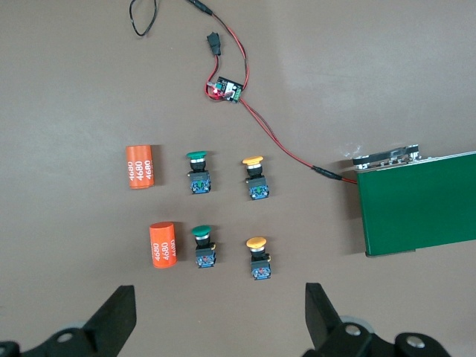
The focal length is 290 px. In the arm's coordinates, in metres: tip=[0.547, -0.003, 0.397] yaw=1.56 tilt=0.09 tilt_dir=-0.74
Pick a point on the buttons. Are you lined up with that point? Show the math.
Buttons: pixel (197, 172)
Spot straight below the gripper: (247, 183)
Gap right in the image ≈ -0.094 m
Gap up in the image ≈ 0.020 m
Image right, in the arm's axes = (cos(yaw), sin(yaw)) = (cos(1.56), sin(1.56)) = (0.011, 1.000)
Image up, in the arm's axes = (-sin(yaw), cos(yaw)) = (-1.000, 0.011)
Move = gap right × image right + gap up × image up = -0.094 × (0.011, 1.000) + 0.020 × (-1.000, 0.011) = (-0.021, -0.094) m
New position = tip + move = (0.547, -0.003) + (-0.021, -0.094) = (0.526, -0.097) m
Length of the move = √((-0.021)² + (-0.094)²) = 0.096 m
Lined up (within 0.02 m)? 0.096 ≥ 0.02, so no
